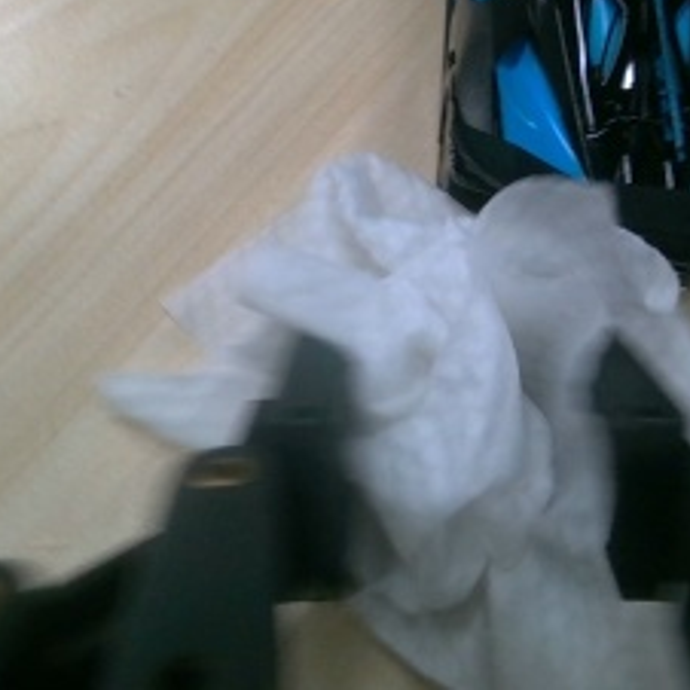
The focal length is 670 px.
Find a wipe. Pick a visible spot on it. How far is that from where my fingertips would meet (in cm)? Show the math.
Where the fingertips would meet: pixel (444, 367), depth ≈ 11.4 cm
Wipe: pixel (471, 306), depth ≈ 9.0 cm
Ahead = object depth − fingertip depth = 9.0 − 11.4 = -2.4 cm
Right of the fingertips ≈ 0.2 cm
Down from the fingertips ≈ -1.0 cm
Total distance = √(ahead² + right² + down²) = √((-2.4)² + 0.2² + (-1.0)²) = 2.6 cm
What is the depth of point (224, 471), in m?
0.070
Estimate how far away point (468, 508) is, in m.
0.085
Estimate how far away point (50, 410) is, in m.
0.111
